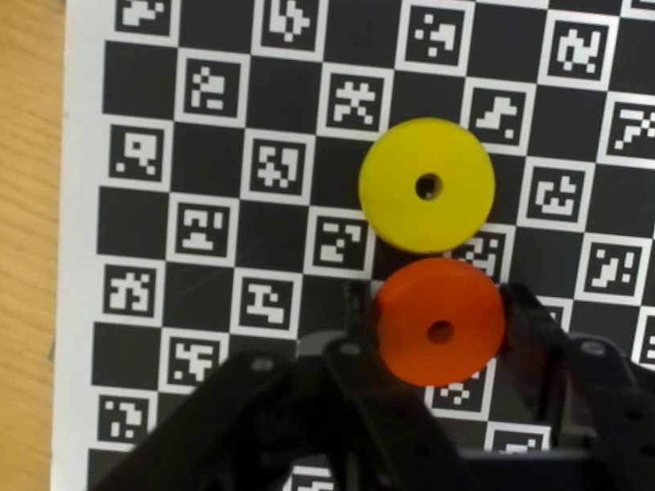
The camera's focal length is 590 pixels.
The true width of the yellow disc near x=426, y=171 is 36mm.
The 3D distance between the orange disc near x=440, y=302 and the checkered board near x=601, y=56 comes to 81mm.
